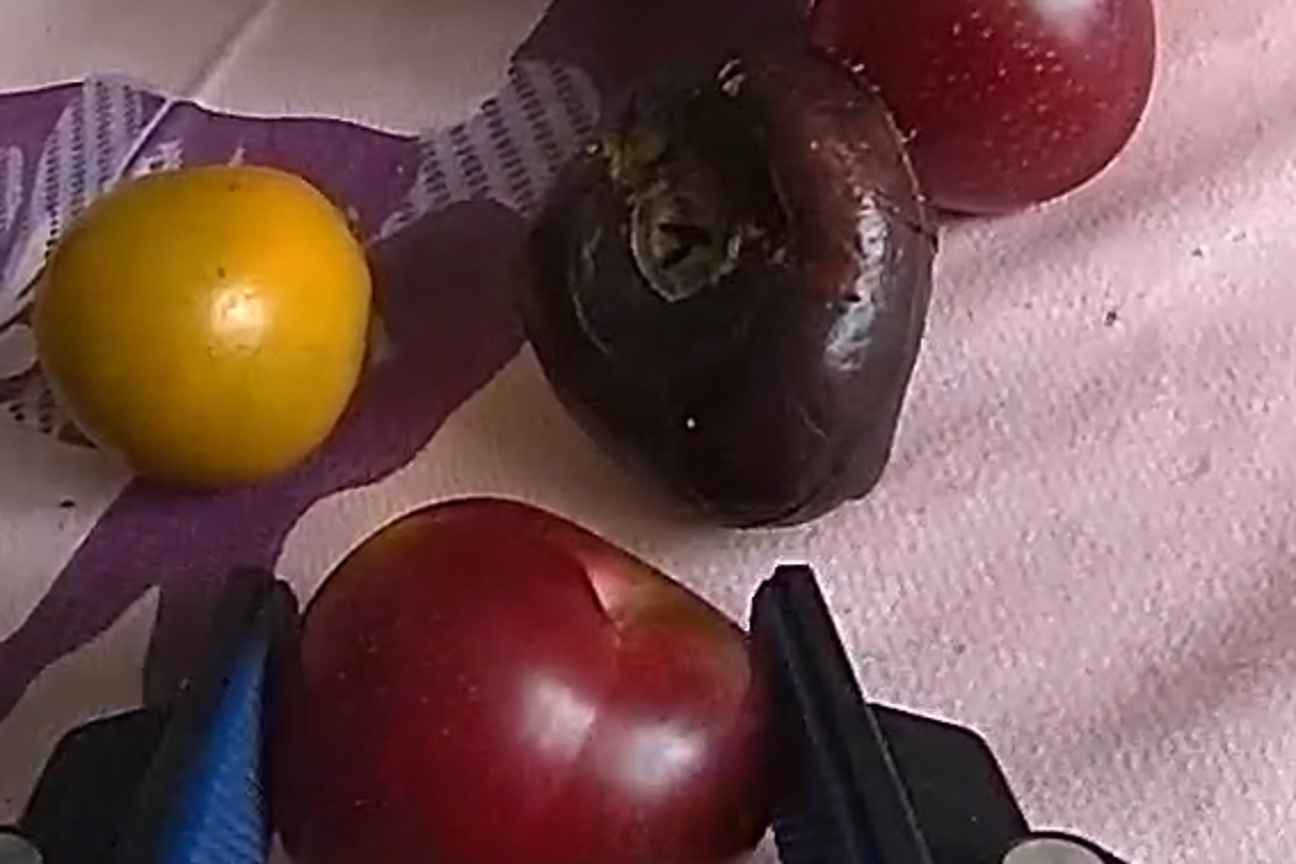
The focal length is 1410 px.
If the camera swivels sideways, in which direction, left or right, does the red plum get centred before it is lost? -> Right.
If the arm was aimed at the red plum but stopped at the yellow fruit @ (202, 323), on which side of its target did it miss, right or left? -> Left.
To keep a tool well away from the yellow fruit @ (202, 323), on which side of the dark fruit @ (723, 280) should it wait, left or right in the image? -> Right.
